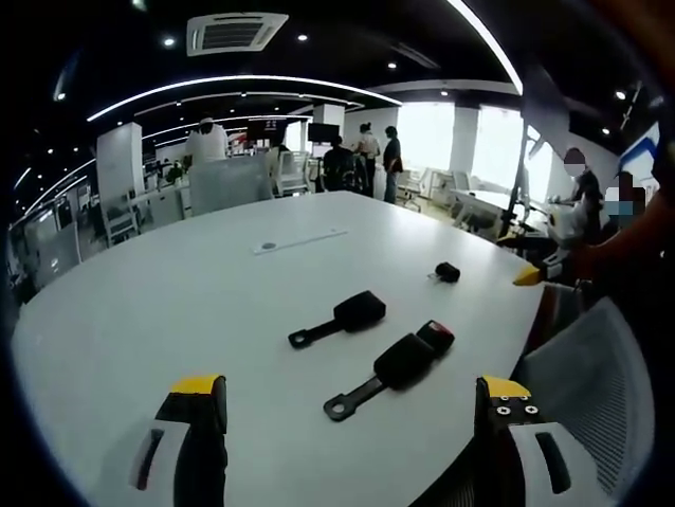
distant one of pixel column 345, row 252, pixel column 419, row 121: pixel column 419, row 121
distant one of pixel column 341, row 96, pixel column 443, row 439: pixel column 341, row 96
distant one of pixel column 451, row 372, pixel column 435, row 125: pixel column 435, row 125
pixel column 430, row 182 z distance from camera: 414 centimeters
